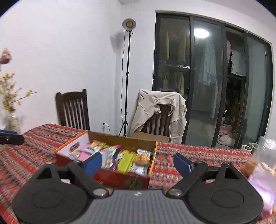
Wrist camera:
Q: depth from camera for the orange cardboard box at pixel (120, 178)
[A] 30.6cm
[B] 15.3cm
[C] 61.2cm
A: A
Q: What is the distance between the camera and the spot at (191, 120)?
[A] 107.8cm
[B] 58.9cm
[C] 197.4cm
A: C
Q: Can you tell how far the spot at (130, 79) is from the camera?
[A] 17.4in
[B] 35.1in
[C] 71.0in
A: C
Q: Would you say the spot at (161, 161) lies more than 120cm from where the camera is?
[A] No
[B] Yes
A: A
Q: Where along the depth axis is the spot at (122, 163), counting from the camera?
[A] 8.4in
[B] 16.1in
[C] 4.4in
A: B
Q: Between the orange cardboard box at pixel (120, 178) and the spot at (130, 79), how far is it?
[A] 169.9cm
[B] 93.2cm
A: A
